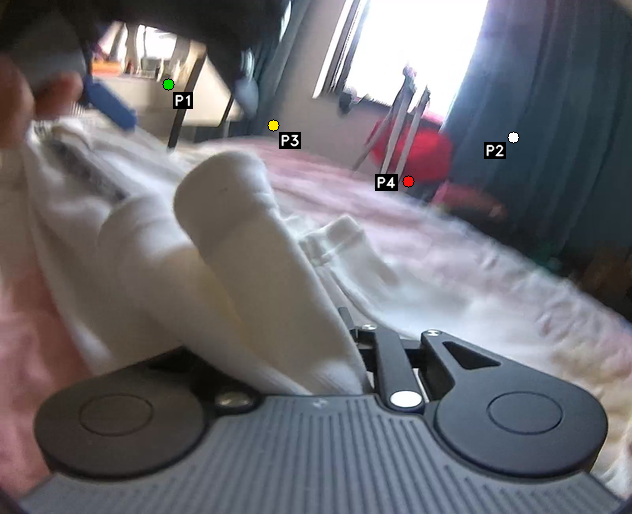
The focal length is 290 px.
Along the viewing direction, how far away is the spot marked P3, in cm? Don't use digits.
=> One hundred eighty-one centimetres
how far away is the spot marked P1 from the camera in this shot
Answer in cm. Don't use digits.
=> One hundred four centimetres
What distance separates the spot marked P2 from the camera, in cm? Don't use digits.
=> One hundred twenty-four centimetres
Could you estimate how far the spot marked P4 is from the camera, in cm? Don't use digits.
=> One hundred twenty-eight centimetres
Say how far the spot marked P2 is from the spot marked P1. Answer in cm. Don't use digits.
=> One hundred seventy-three centimetres
